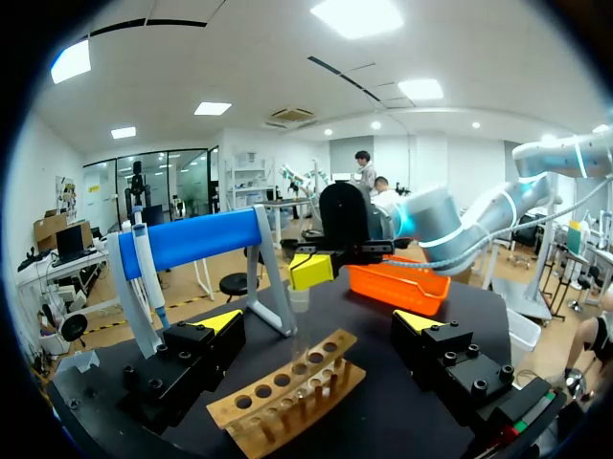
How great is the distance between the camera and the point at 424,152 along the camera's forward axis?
4138 mm

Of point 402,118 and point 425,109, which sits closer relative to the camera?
point 425,109

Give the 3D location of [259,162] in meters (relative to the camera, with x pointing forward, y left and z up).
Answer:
(4.738, 1.436, 1.944)

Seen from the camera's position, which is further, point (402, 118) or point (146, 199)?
point (402, 118)

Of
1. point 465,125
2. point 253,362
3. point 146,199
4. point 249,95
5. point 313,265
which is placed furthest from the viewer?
point 465,125

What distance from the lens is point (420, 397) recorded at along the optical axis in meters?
0.225

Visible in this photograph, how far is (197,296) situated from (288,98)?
10.882 ft

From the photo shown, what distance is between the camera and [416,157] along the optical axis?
4.560m

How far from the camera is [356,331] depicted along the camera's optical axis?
1.367 feet

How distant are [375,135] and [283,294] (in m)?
5.916

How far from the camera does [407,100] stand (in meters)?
2.683

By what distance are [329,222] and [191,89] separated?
3.319 meters

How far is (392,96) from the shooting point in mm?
2604

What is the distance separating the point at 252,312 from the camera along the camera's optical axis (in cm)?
48.1

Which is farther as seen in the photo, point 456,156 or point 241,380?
point 456,156

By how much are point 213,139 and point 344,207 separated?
232.75 inches

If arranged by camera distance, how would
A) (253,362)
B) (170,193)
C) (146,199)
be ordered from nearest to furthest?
1. (253,362)
2. (146,199)
3. (170,193)

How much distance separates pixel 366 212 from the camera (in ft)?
0.816

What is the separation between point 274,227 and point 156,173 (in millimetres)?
3686

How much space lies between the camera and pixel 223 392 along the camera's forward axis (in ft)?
0.797

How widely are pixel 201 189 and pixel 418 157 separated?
587.3 centimetres

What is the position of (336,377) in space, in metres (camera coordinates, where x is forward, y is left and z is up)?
(0.235, -0.029, -0.193)

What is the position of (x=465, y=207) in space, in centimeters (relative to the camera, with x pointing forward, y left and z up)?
(391.0, -358.8, 74.9)
